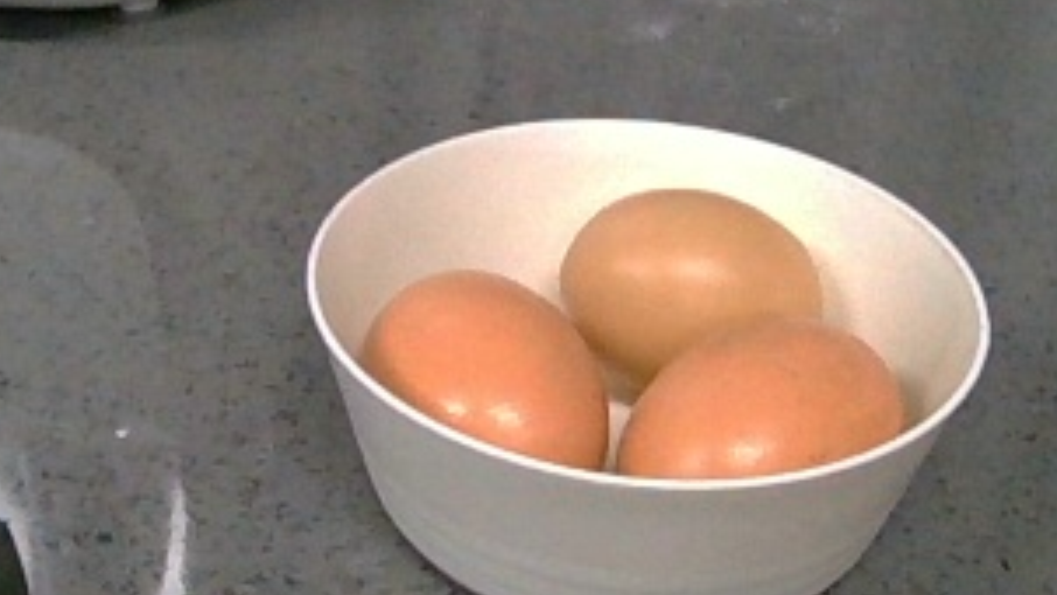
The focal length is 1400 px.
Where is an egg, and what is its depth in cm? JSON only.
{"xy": [467, 344], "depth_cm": 24.0}
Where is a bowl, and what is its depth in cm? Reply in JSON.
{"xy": [575, 547], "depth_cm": 21.8}
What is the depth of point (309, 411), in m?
0.29
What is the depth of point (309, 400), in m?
0.29
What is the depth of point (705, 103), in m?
0.43
